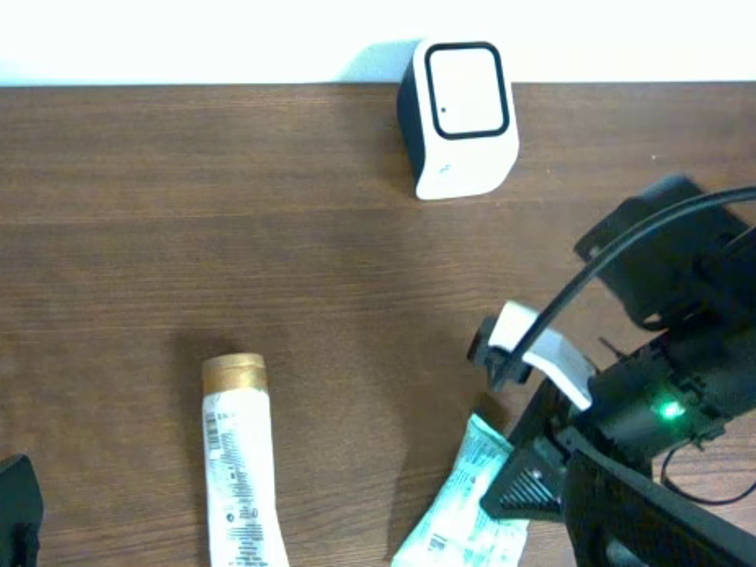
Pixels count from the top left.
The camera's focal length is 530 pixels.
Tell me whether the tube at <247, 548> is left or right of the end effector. left
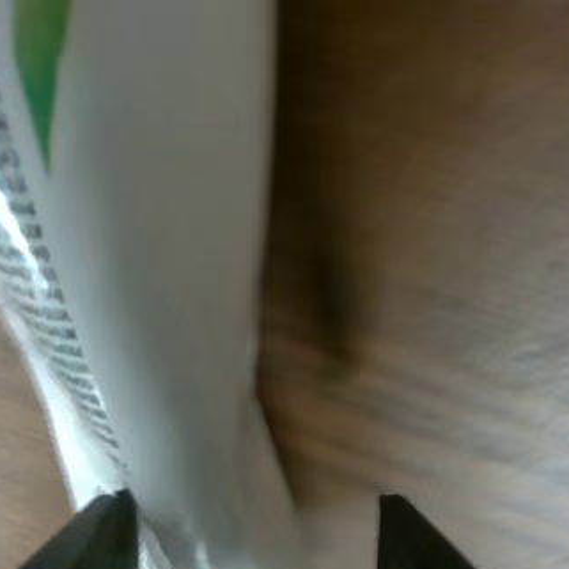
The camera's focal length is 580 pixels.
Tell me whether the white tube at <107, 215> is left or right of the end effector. left
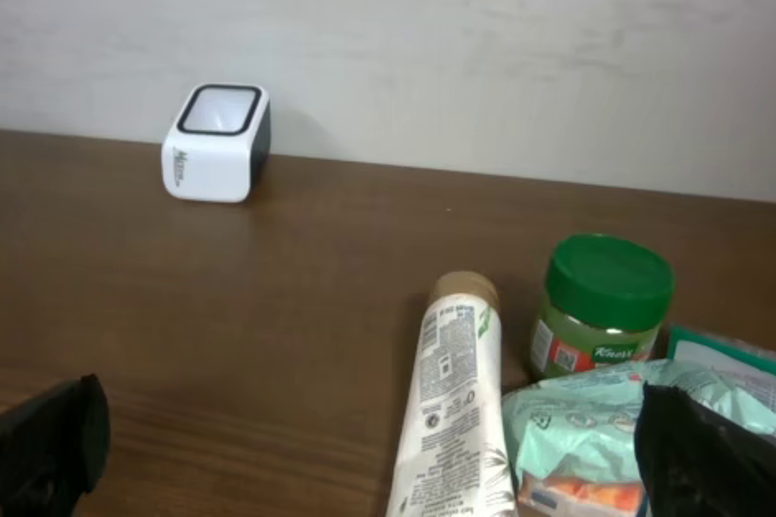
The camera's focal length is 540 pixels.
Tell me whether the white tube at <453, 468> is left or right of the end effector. right
